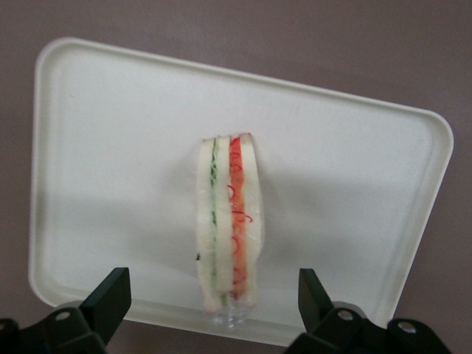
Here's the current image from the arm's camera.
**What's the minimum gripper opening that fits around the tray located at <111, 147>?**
27.2 cm

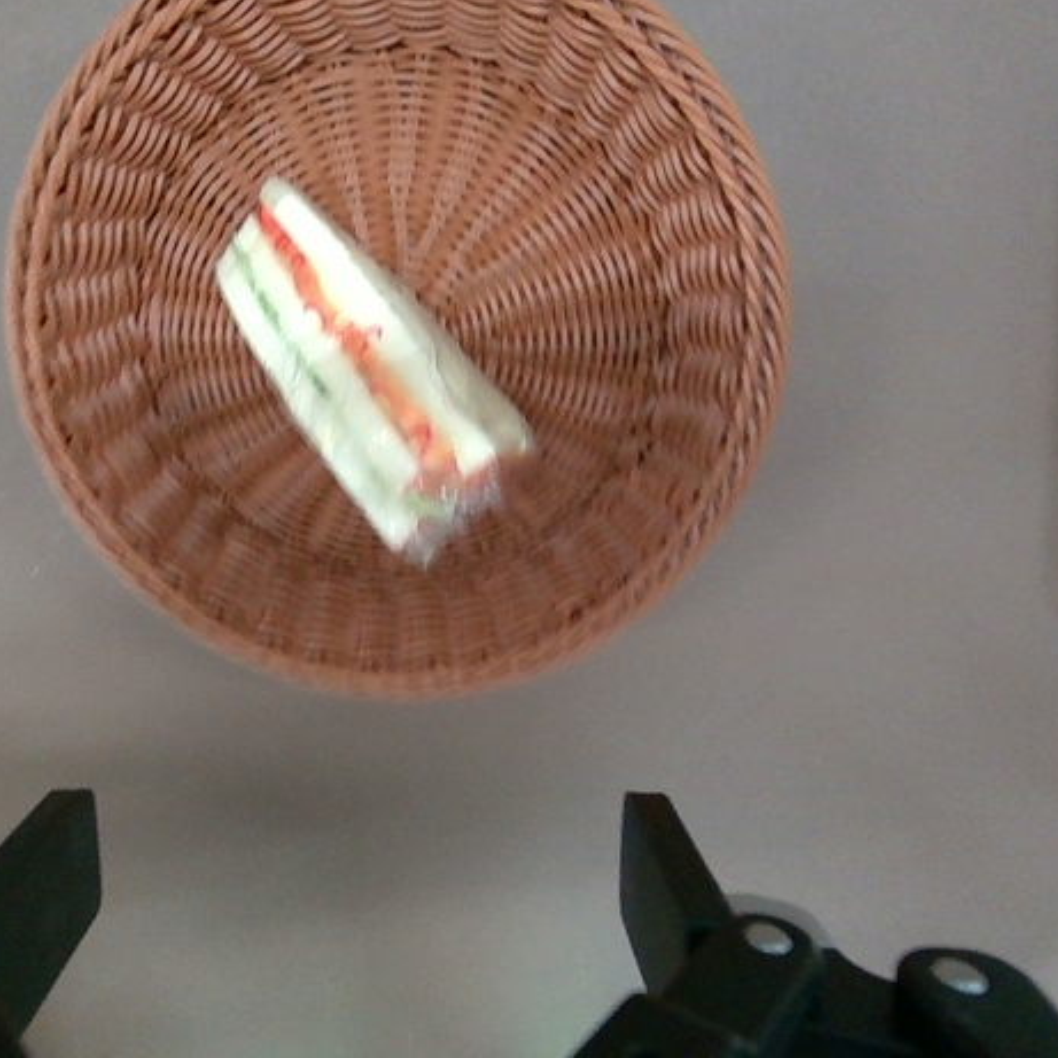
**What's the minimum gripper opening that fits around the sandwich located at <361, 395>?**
5.7 cm

